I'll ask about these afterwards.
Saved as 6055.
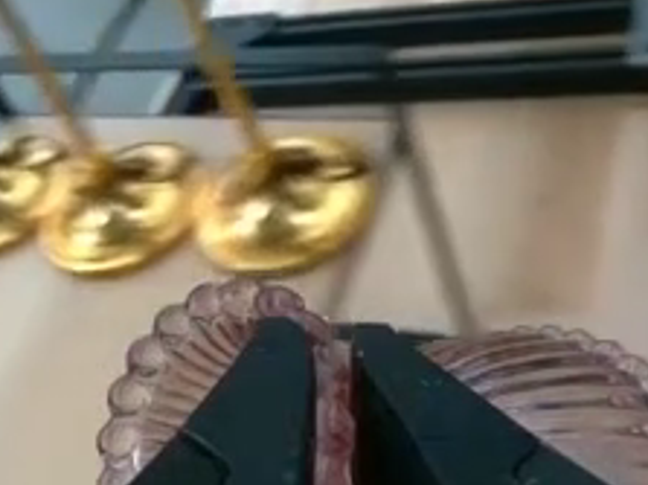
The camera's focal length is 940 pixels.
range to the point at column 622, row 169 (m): 0.500
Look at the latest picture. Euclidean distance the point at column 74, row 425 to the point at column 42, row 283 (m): 0.069
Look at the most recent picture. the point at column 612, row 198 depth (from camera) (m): 0.489
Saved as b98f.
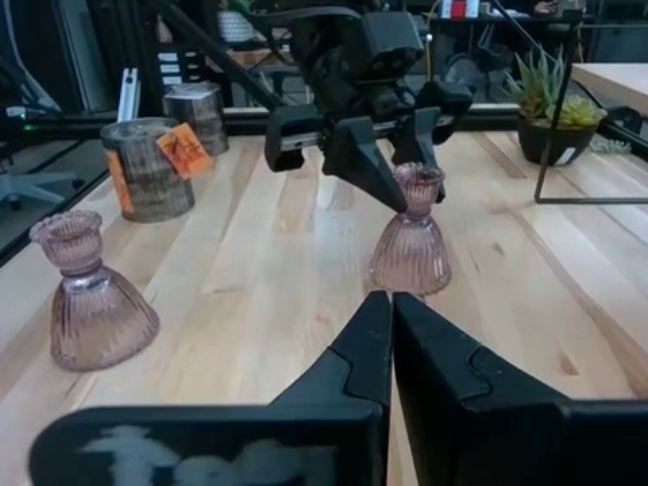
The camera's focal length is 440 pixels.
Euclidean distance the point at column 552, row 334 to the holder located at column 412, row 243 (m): 0.118
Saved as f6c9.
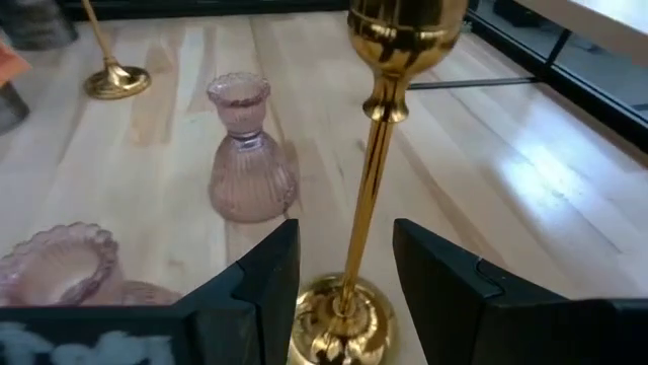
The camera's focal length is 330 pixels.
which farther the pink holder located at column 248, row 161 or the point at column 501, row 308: pink holder located at column 248, row 161
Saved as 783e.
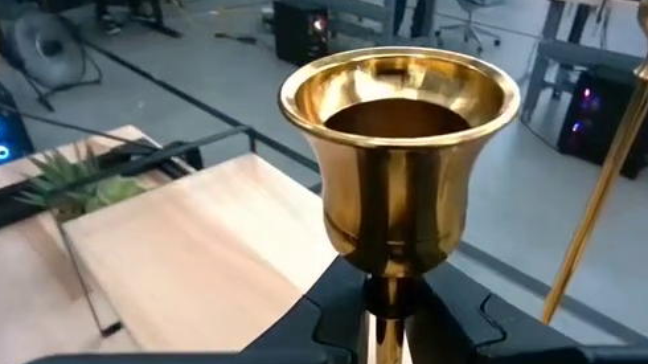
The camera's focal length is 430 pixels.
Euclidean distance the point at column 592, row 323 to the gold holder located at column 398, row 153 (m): 1.780
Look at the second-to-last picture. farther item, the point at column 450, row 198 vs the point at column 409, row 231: point at column 450, row 198
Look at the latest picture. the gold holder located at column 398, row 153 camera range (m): 0.066
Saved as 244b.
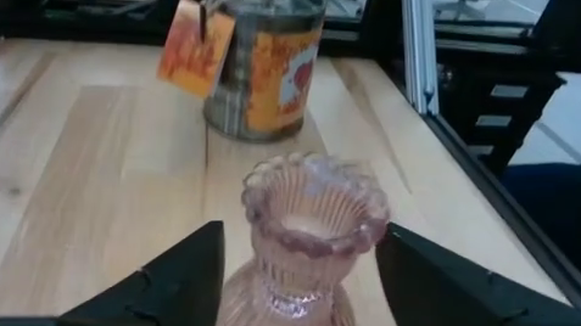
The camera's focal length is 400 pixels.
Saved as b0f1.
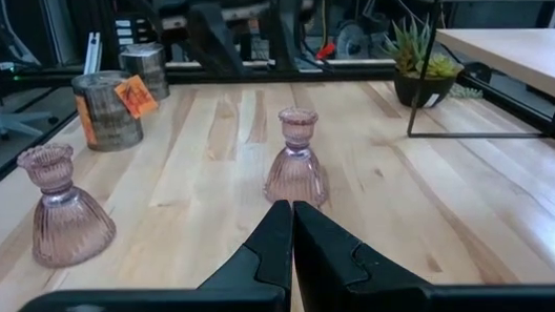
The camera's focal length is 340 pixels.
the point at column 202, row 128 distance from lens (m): 0.522
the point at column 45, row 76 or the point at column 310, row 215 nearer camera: point at column 310, row 215
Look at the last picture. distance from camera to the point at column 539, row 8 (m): 4.346
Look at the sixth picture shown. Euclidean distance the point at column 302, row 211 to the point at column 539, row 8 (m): 5.651
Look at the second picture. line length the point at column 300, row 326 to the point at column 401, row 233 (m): 0.104
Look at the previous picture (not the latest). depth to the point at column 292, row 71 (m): 0.250
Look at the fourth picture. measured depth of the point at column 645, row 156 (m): 2.186
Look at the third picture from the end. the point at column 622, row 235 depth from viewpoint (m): 1.875
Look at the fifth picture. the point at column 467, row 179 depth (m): 0.289
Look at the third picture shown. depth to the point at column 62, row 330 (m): 0.033
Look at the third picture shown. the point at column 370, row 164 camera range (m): 0.096
